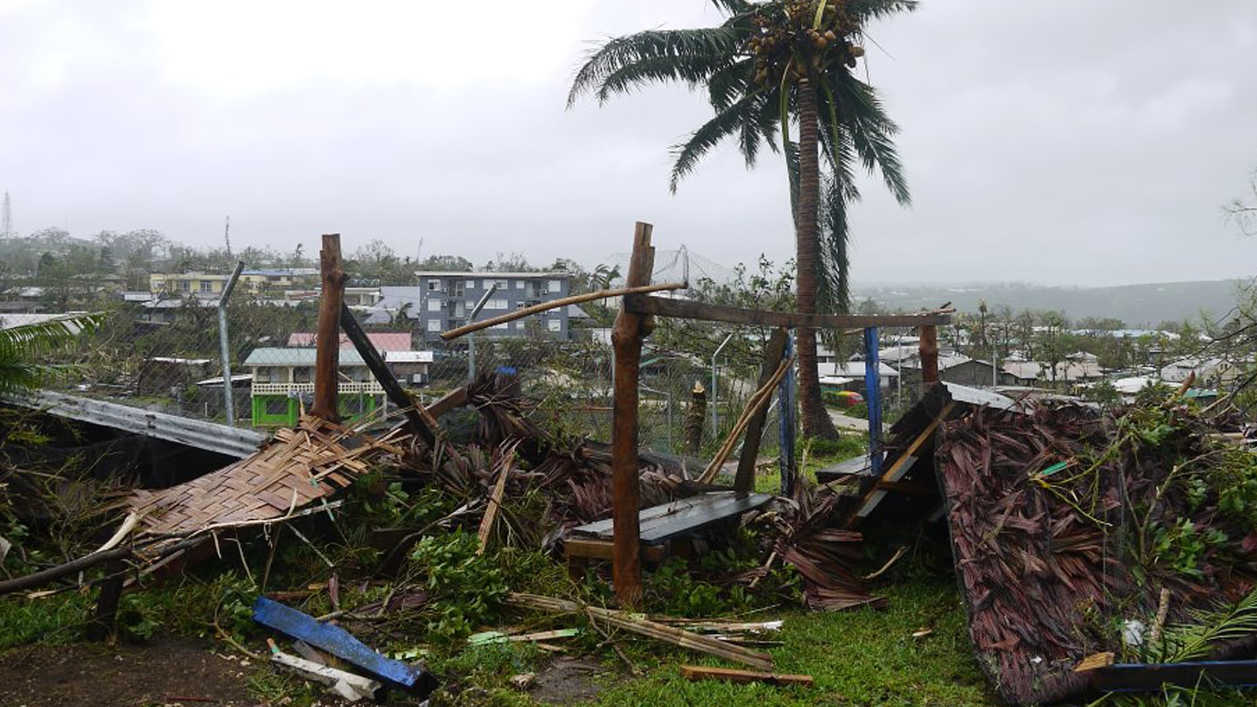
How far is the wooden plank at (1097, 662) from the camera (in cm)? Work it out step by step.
Endpoints: (1074, 667), (1115, 658)
Real size ≈ 19.1 cm
Size in pixels = √((1115 - 1074)² + (667 - 658)²) = 42 px
Focal length ≈ 910 px
Depth = focal length · real size / size in pixels = 910 · 19.1 / 42 = 413.8 cm
